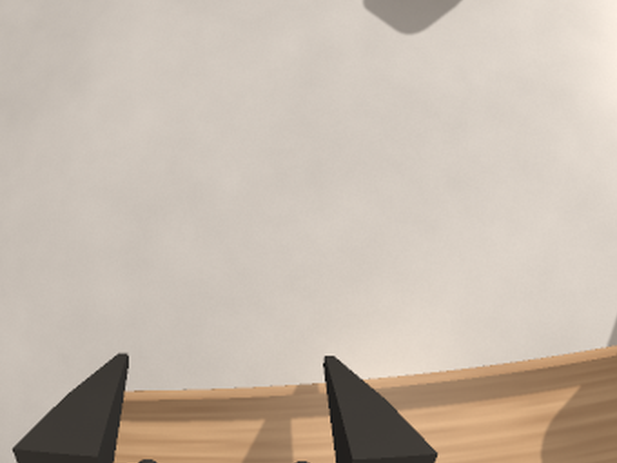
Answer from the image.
[request] Estimate the real-world distance between the spot at (269, 431) and the spot at (374, 160). No need to be exact.
[reply] 10cm
[request] Next, the distance between the spot at (398, 26) and the spot at (474, 260). No need to be exact.
[reply] 10cm
[request] Find the depth of the spot at (374, 160). No need to be exact.
[reply] 21cm
[request] Taking depth into account, what's the distance between the spot at (39, 82) and the spot at (440, 117)? No need to be exact.
[reply] 18cm
[request] Guess how far the spot at (39, 82) is from the lens. No need to be exact.
[reply] 24cm
[request] Camera distance of the spot at (441, 62)? No need to be exact.
[reply] 22cm
[request] From where this photo was taken, how far away is the spot at (398, 26)? No need to be exact.
[reply] 22cm
